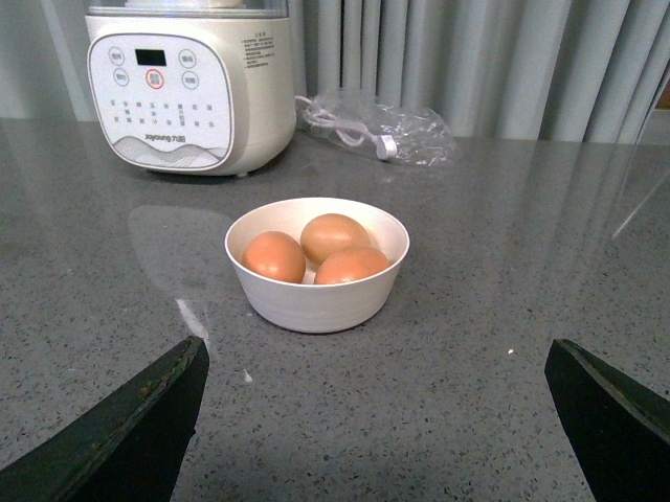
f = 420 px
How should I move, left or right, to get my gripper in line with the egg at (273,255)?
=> Left
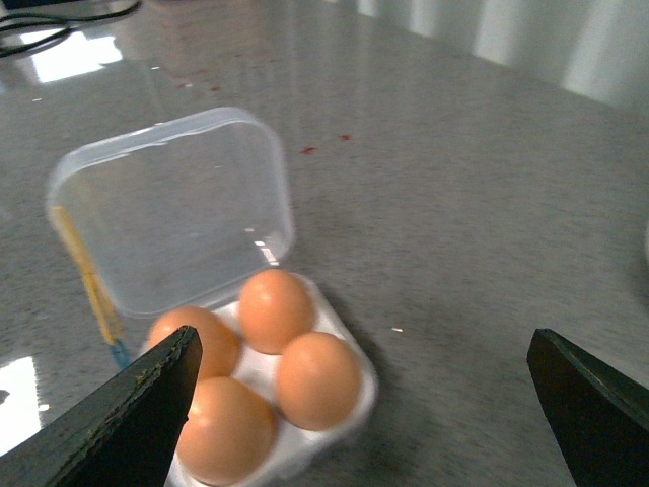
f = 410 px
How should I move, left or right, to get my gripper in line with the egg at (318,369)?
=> Left
